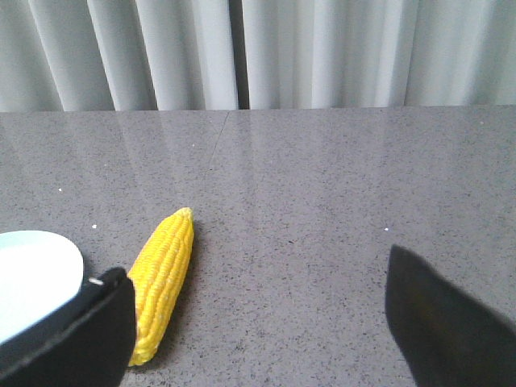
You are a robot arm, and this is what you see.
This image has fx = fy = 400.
If you swept your gaze across the photo from one side edge to the other, which edge, left or right, should you start from to reach the corn at x=158, y=270 as early as possible?
left
To slide the plate at x=42, y=266 toward the centre of the photo, which side of it should you push on, right or left?
left
If the image were flipped top to bottom before planning, on which side, right or left, would the corn at x=158, y=270 appear?
left
